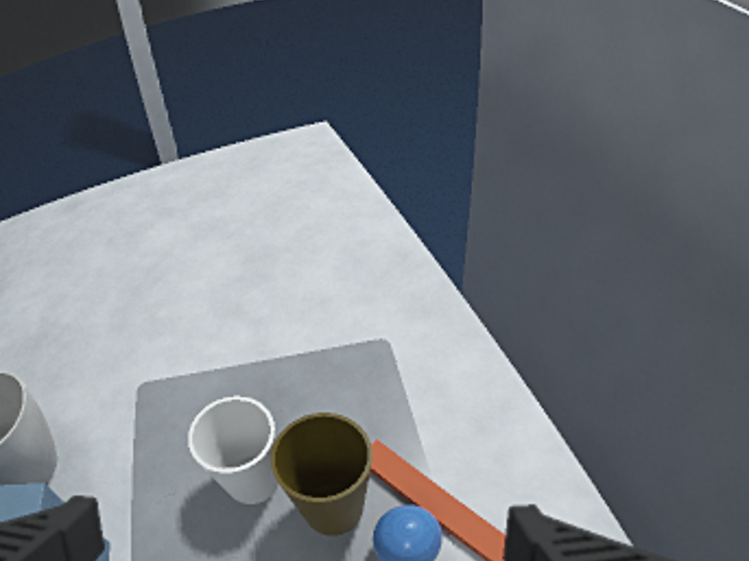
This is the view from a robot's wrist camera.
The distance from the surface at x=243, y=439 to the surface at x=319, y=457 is 72 millimetres.
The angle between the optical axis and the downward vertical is 47 degrees.
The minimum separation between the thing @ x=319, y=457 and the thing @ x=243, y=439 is 8 millimetres.
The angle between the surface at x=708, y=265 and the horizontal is 90 degrees.
